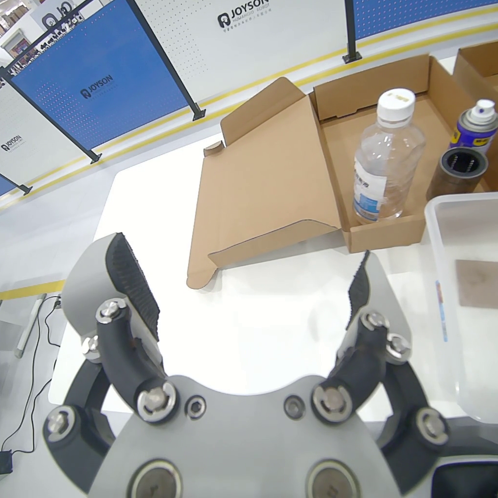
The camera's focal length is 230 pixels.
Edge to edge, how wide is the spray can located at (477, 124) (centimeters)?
4.3 centimeters.

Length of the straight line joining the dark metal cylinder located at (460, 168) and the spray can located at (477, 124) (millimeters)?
52 millimeters.

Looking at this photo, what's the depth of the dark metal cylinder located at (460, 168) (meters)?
0.274 meters.

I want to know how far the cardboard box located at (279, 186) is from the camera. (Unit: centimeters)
38.0 centimeters.

